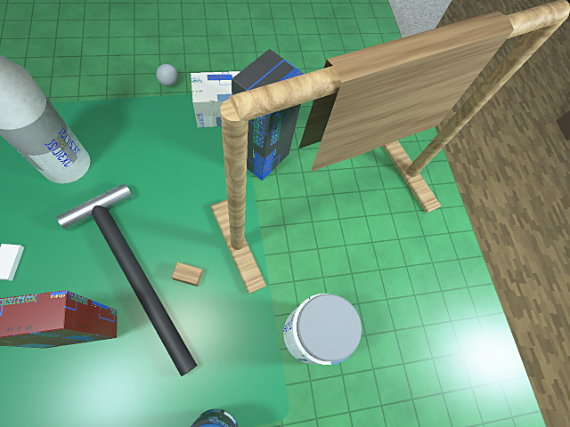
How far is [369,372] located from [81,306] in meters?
0.402

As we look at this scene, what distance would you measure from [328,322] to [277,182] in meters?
0.287

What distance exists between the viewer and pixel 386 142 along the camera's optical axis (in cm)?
42.0

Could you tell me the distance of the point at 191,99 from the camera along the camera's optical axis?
0.679 metres

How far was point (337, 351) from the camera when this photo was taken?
413 millimetres

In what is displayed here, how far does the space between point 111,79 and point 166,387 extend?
1.831 feet

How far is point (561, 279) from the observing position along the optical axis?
5.002ft

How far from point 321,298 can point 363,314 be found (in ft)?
0.527

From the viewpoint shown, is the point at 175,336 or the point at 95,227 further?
the point at 95,227

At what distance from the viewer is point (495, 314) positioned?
0.588 meters

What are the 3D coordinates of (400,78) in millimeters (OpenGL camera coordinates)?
(100, 117, -306)

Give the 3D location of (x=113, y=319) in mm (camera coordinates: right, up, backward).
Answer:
(-243, -151, -500)

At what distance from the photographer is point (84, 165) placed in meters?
0.586

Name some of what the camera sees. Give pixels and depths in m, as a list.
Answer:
- hammer [131, 269]: 0.521 m
- block [187, 274]: 0.532 m
- box [54, 320]: 0.355 m
- jar [322, 330]: 0.421 m

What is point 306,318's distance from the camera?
42.4 centimetres

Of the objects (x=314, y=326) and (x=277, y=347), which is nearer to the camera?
(x=314, y=326)

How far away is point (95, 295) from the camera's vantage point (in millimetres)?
525

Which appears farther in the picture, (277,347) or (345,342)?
(277,347)
